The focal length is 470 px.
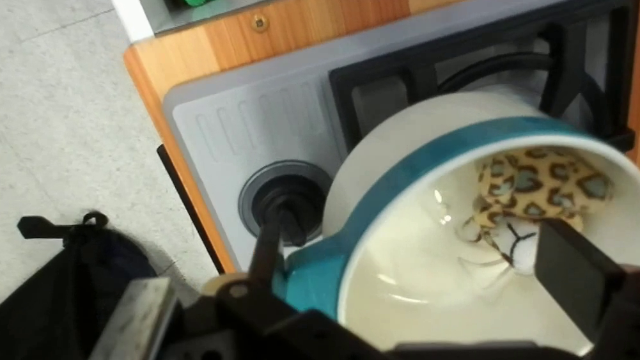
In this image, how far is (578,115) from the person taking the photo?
0.694 ft

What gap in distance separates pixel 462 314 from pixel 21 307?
2.691ft

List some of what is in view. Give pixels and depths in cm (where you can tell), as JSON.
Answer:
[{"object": "bowl", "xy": [378, 159]}, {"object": "leopard-print toy", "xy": [530, 181], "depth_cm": 18.3}, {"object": "stove", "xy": [236, 121], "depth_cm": 20.6}]

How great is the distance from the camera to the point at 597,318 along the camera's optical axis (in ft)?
0.412

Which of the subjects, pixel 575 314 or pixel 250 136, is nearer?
pixel 575 314

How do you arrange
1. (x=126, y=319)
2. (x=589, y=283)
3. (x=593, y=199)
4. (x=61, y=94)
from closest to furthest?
(x=126, y=319) → (x=589, y=283) → (x=593, y=199) → (x=61, y=94)

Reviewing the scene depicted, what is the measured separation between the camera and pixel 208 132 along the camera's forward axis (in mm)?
207

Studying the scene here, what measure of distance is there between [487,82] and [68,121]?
0.686 metres

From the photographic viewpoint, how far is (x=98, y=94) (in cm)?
70.7

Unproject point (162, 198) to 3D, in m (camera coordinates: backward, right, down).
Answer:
(-0.804, -0.266, 0.032)

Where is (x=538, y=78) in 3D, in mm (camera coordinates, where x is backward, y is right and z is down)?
(-207, 97, -45)

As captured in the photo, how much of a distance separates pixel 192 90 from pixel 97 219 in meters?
0.679

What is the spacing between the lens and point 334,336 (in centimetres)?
8.9

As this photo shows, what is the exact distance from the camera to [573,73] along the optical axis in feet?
0.644

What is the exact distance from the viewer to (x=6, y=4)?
63.6 centimetres

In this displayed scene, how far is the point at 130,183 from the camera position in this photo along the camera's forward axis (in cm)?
78.1

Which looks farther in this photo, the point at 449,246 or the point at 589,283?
the point at 449,246

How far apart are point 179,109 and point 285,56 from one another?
50mm
